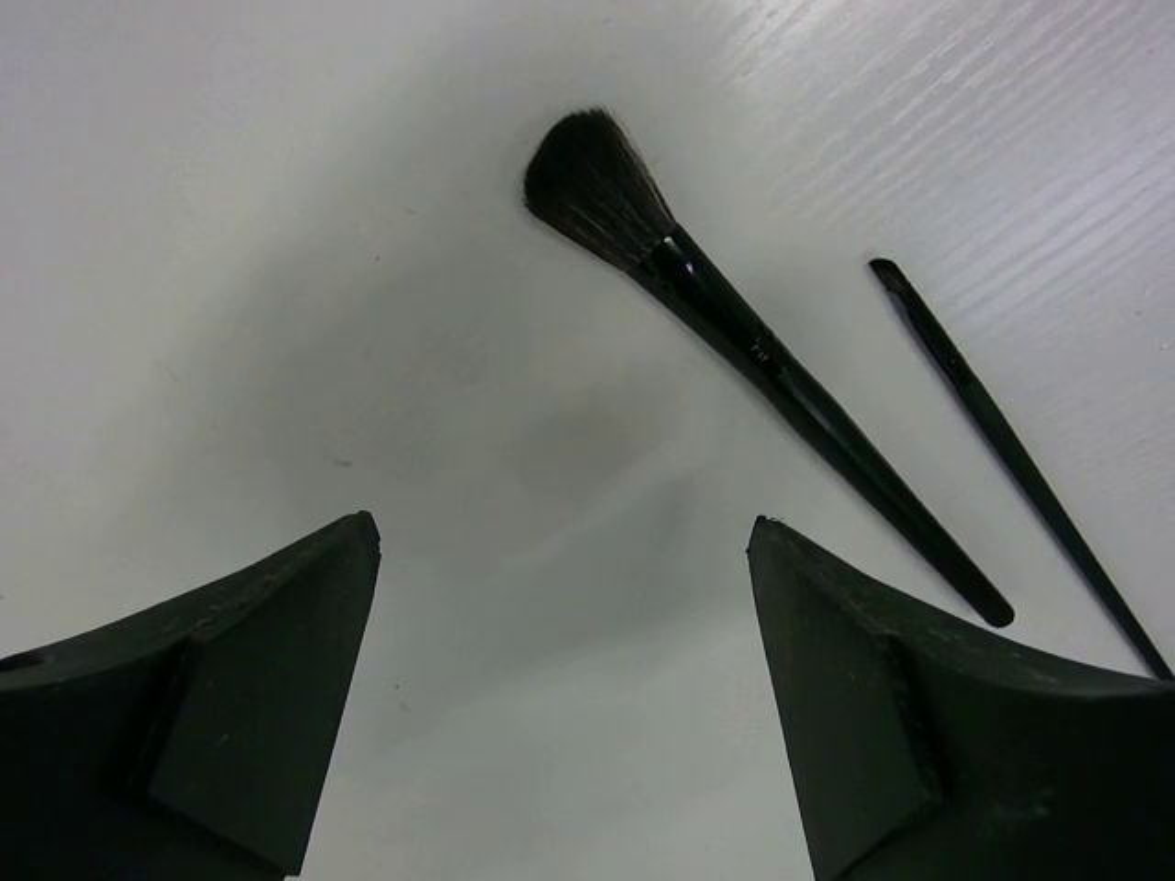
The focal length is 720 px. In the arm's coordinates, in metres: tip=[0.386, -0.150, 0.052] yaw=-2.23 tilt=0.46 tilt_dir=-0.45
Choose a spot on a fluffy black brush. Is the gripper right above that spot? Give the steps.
Fluffy black brush: at (735, 331)
Spot straight below the gripper: (583, 447)
Gap right in the picture ≈ 0.036 m
Gap up in the picture ≈ 0.034 m
Picture right, in the arm's axes = (cos(yaw), sin(yaw)) = (cos(-2.23), sin(-2.23)) = (-0.612, -0.790)
Picture up, in the arm's axes = (-sin(yaw), cos(yaw)) = (0.790, -0.612)
Move = gap right × picture right + gap up × picture up = 0.036 × (-0.612, -0.790) + 0.034 × (0.790, -0.612) = (0.005, -0.049) m
New position = tip + move = (0.386, -0.150) + (0.005, -0.049) = (0.391, -0.199) m
Length of the move = √(0.005² + (-0.049)²) = 0.049 m
Lined up (within 0.02 m)? 0.049 ≥ 0.02, so no
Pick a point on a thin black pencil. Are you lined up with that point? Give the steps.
Thin black pencil: at (999, 450)
Spot straight below the gripper: (583, 447)
Gap right in the picture ≈ 0.102 m
Gap up in the picture ≈ 0.003 m
Picture right, in the arm's axes = (cos(yaw), sin(yaw)) = (cos(-2.23), sin(-2.23)) = (-0.612, -0.790)
Picture up, in the arm's axes = (-sin(yaw), cos(yaw)) = (0.790, -0.612)
Move = gap right × picture right + gap up × picture up = 0.102 × (-0.612, -0.790) + 0.003 × (0.790, -0.612) = (-0.060, -0.082) m
New position = tip + move = (0.386, -0.150) + (-0.060, -0.082) = (0.326, -0.232) m
Length of the move = √((-0.060)² + (-0.082)²) = 0.102 m
Lined up (within 0.02 m)? 0.102 ≥ 0.02, so no
